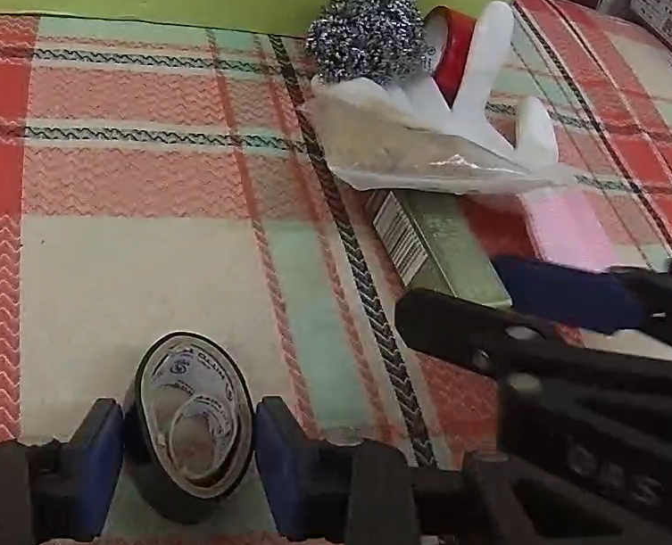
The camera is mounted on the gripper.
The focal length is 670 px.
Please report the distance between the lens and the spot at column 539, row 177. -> approx. 227 mm
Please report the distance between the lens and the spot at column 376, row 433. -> approx. 189 mm
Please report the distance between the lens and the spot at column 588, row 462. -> approx. 119 mm
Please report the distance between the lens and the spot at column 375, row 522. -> approx. 82 mm
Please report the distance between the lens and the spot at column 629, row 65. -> approx. 455 mm
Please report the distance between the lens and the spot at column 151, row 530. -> approx. 147 mm
